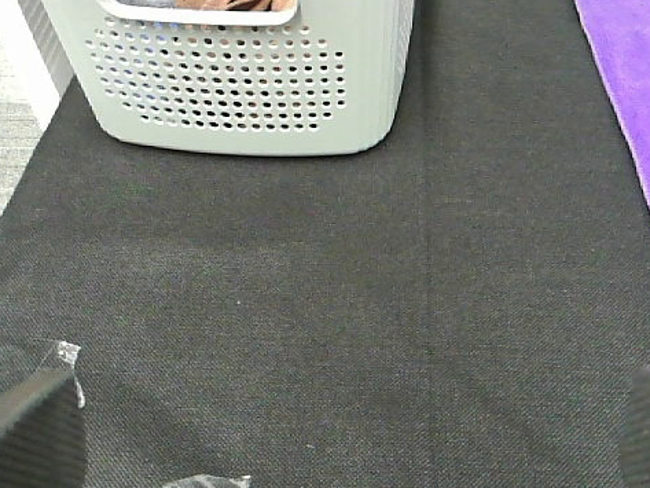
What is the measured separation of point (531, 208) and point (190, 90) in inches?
8.71

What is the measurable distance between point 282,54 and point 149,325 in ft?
0.554

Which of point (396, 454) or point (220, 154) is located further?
point (220, 154)

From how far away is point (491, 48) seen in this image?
1.706 feet

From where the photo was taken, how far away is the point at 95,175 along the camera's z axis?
1.475 ft

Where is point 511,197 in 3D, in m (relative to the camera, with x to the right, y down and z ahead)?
(0.117, -0.029, 0.421)

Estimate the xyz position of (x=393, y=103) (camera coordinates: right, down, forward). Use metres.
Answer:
(0.045, -0.091, 0.440)

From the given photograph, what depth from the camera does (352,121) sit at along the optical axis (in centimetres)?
42.7

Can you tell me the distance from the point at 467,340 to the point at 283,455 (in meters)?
0.112

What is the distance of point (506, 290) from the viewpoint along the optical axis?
0.376 m

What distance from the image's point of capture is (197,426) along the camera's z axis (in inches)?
13.15

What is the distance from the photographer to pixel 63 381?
0.376ft

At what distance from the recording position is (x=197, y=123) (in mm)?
439

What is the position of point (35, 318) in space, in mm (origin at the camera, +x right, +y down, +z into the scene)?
(-157, 40, 380)

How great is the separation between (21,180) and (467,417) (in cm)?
31.7

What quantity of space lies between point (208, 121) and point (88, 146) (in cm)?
9.3

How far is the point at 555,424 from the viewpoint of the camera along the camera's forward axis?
12.81 inches

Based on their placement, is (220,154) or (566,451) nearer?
(566,451)

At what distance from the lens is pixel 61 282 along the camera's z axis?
15.54 inches

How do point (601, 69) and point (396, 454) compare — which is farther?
point (601, 69)

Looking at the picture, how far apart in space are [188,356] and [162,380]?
0.057ft
